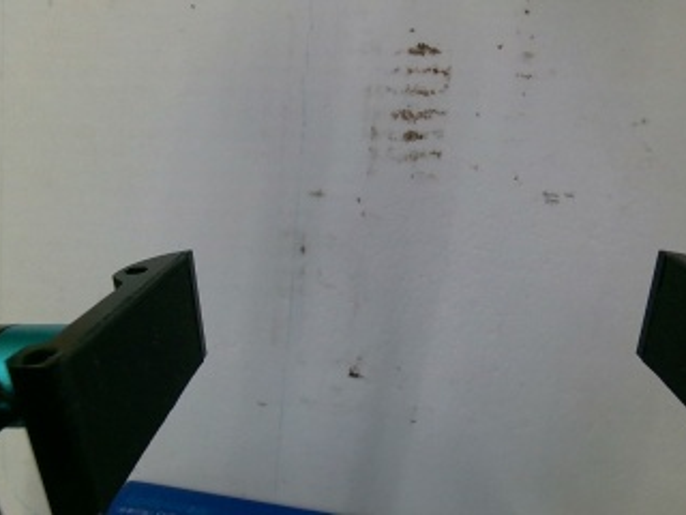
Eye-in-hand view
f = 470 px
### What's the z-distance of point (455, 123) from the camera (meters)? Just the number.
0.244

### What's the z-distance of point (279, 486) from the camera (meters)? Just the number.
0.278

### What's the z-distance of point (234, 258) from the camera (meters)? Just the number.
0.271

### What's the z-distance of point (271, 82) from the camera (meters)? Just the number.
0.259

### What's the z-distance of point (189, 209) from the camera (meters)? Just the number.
0.273

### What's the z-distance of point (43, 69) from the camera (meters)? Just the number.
0.280

